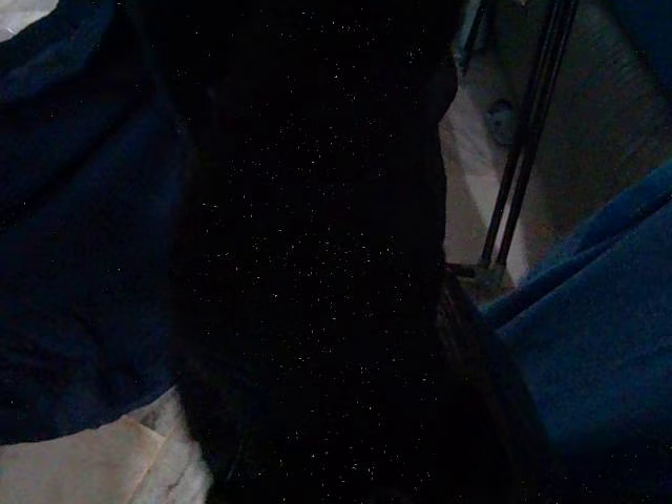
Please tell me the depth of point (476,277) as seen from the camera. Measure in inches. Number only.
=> 30.8
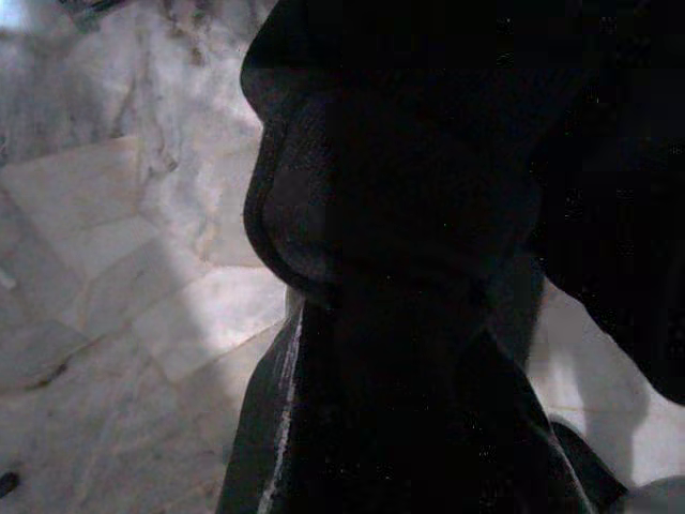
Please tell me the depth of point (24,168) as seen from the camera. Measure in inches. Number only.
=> 36.7
